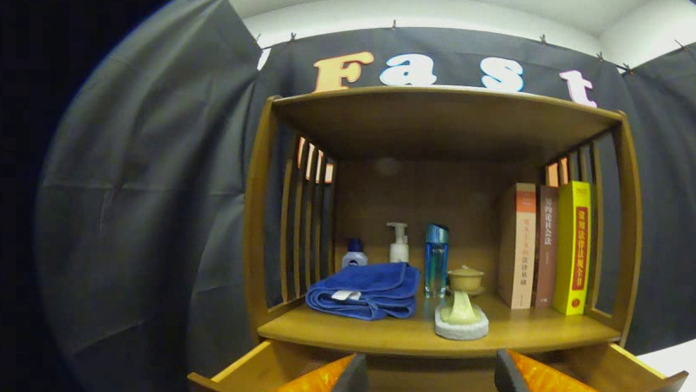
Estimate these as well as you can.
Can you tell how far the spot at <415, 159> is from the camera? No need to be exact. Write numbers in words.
sixty-eight centimetres
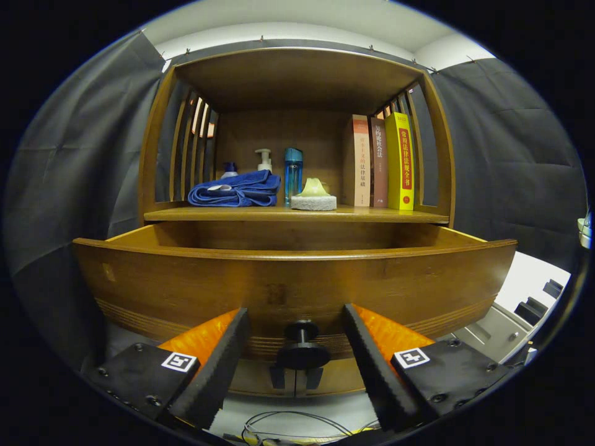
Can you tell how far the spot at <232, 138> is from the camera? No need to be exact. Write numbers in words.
sixty centimetres
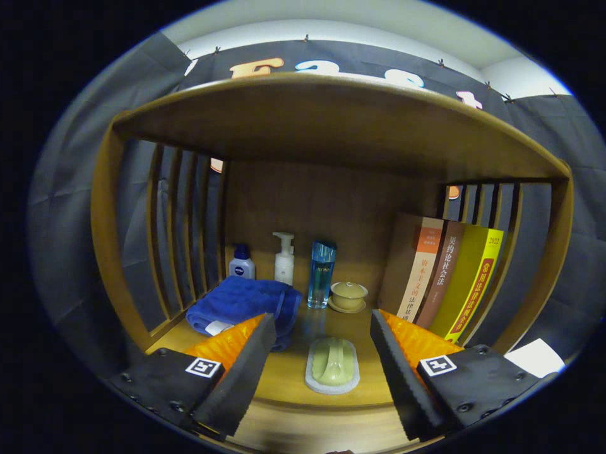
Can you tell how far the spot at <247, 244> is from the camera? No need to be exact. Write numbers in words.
fifty centimetres
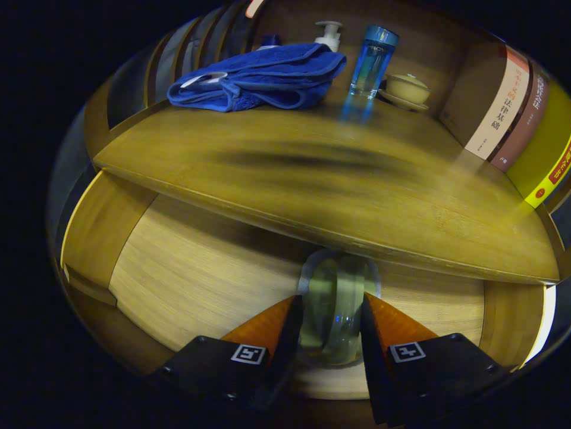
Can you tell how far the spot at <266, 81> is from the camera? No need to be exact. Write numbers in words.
twelve centimetres
